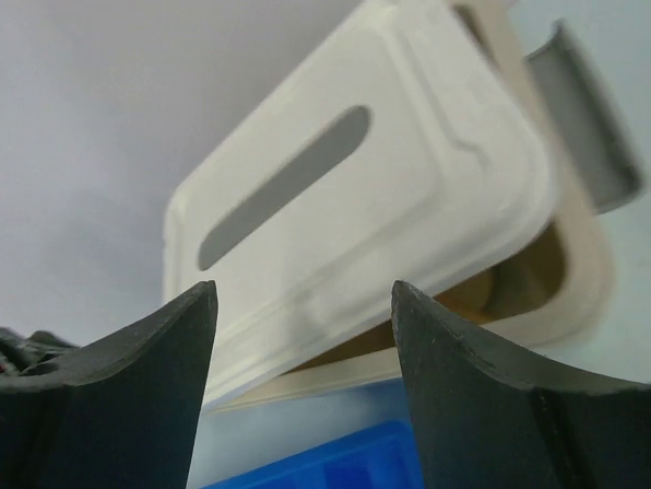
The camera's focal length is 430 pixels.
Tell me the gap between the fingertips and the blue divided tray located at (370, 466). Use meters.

It's 0.218 meters.

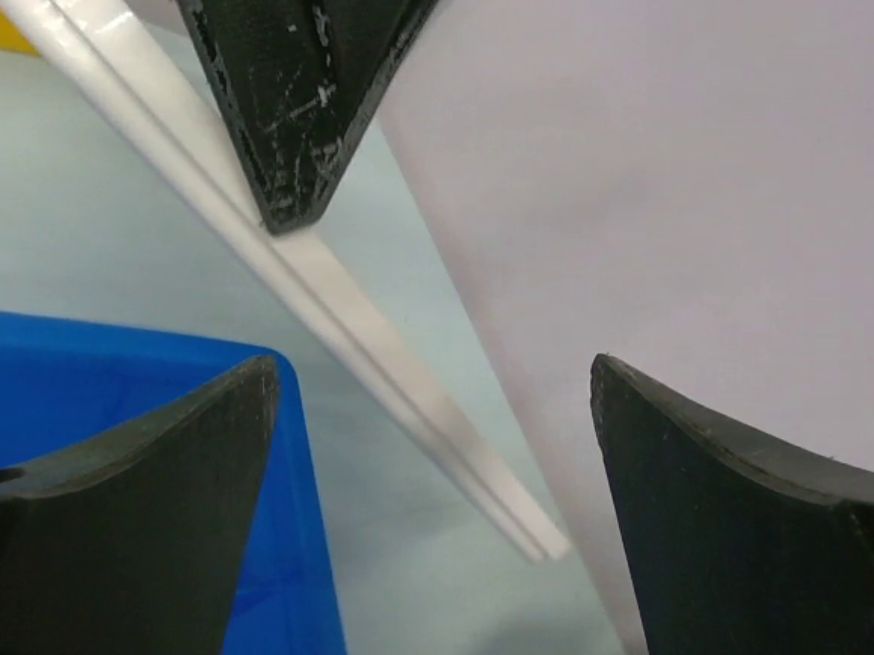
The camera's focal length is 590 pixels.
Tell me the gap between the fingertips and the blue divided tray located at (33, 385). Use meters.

It's 0.156 meters.

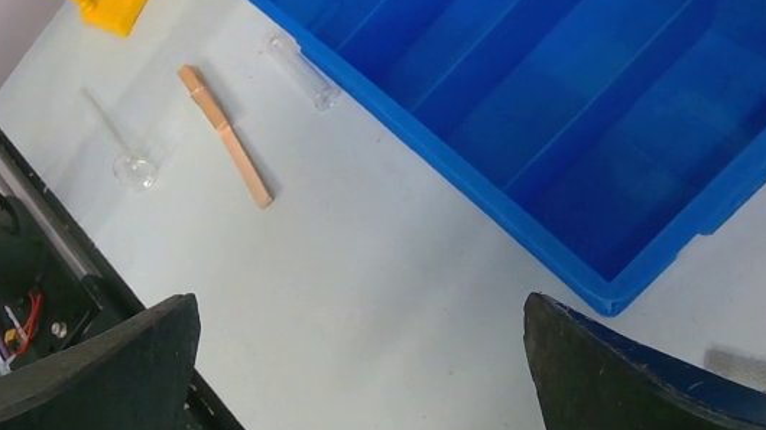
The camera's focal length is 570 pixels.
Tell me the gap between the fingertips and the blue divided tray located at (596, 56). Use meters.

It's 0.319 meters.

